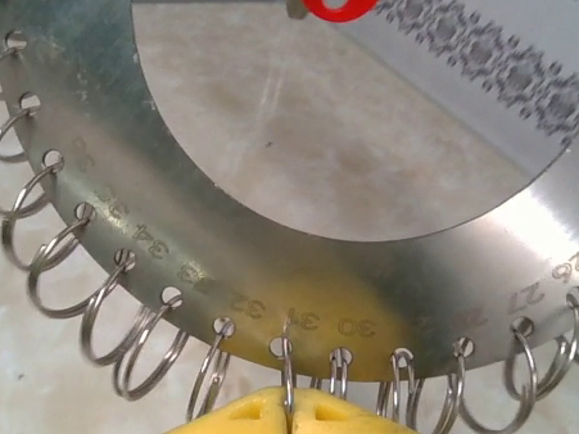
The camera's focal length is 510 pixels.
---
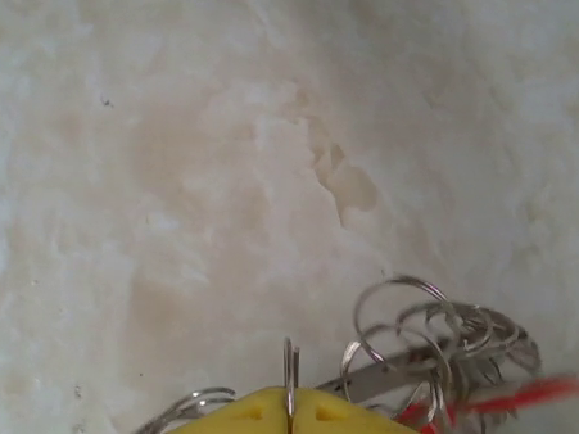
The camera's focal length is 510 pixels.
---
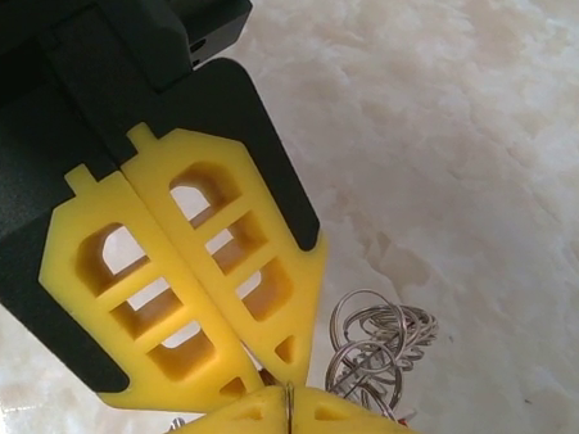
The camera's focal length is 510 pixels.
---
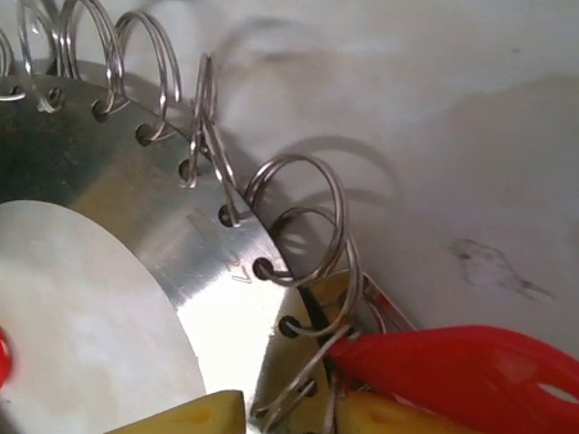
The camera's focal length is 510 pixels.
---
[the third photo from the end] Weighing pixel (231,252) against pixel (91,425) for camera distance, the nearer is pixel (91,425).
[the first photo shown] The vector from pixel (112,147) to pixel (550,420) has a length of 34.6 centimetres.
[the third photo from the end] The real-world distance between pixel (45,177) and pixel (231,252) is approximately 9.3 centimetres.
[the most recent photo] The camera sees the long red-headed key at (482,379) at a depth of 7.2 centimetres.
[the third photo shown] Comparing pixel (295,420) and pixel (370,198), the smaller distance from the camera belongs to pixel (295,420).
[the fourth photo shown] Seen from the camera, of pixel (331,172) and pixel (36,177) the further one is pixel (36,177).
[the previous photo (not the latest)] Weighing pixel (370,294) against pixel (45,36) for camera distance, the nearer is pixel (45,36).
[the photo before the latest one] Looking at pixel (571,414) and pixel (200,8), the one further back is pixel (571,414).
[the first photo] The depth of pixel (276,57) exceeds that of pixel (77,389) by 35.7 centimetres.
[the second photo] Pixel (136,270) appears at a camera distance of 22.9 centimetres.
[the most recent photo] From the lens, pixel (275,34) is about 8.7 centimetres away.
